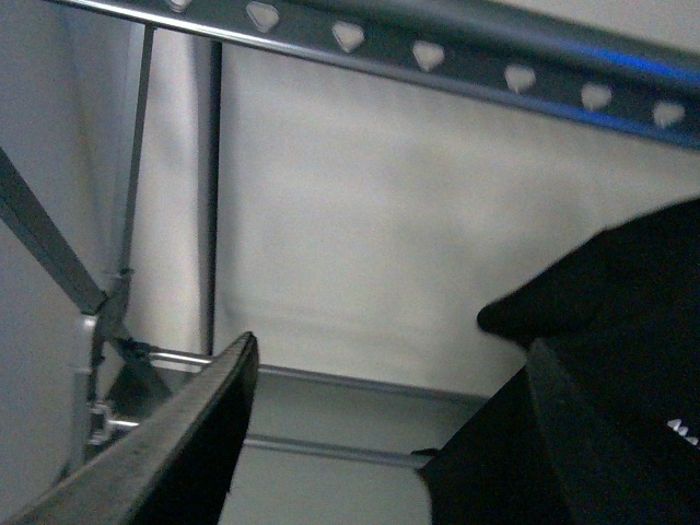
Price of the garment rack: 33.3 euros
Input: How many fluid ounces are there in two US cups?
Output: There are 16 US fluid ounces in two US cups.
Input: How far from the camera would you say the spot at pixel x=142, y=61 is (m)?
Output: 0.715 m
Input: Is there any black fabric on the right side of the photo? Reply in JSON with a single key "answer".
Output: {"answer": "yes"}
Input: Tell me whether the spot at pixel x=543, y=352 is closer to the camera than the spot at pixel x=290, y=49. True or false?
Output: true
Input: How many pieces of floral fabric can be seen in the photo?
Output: There are zero pieces of floral fabric in the photo.
Input: Is the rail at pixel x=438, y=49 nearer to the camera than the spot at pixel x=198, y=377, or the other way round?
Output: the spot at pixel x=198, y=377
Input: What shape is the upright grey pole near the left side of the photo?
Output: It is long, thin and straight.
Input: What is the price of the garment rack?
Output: 33.3 euros
Input: What is the distance between the spot at pixel x=136, y=352 and the rail at pixel x=438, y=49, measured point to point (m)?
Output: 0.876 m
